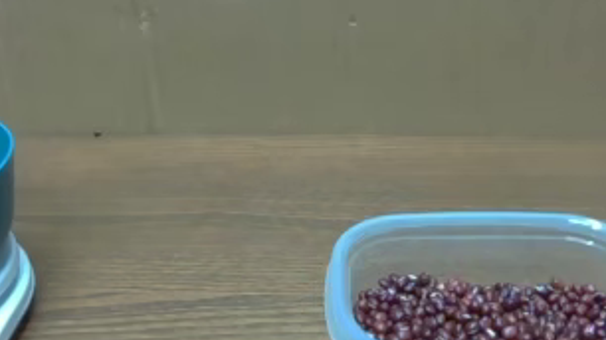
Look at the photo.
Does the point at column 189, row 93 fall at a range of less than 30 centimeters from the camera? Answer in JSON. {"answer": false}
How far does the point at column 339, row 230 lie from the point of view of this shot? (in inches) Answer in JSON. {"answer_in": 18.8}
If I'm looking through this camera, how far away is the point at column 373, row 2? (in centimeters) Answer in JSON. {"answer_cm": 57.3}
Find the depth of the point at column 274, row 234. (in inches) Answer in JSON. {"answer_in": 18.6}
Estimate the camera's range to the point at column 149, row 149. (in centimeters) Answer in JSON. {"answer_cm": 61.1}
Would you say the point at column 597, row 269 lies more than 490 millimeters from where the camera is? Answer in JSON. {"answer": false}
